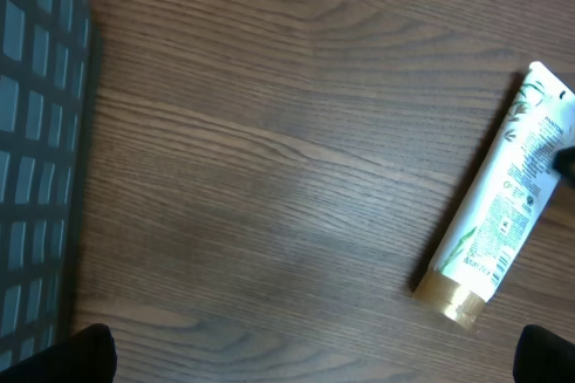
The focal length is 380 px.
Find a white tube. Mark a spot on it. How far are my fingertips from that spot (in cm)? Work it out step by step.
Where the fingertips would meet: at (304, 347), depth ~ 9.5 cm
White tube: at (549, 121), depth ~ 28.7 cm
Forward = object depth - fingertip depth = 28.7 - 9.5 = 19.2 cm
Right of the fingertips ~ 18.5 cm
Down from the fingertips ~ -10.3 cm
Distance = sqrt(forward**2 + right**2 + down**2) = sqrt(19.2**2 + 18.5**2 + (-10.3)**2) = 28.6 cm
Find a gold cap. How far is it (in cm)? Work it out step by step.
Position in the image: (453, 300)
Edge pixels: (421, 281), (477, 315)
Size in pixels = sqrt((477 - 421)**2 + (315 - 281)**2) = 66 px
Actual size ~ 4.7 cm
Distance = focal length * actual size / size in pixels = 380 * 4.7 / 66 = 27.1 cm
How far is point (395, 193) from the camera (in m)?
0.314
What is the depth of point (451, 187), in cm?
31.6
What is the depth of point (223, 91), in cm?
30.9
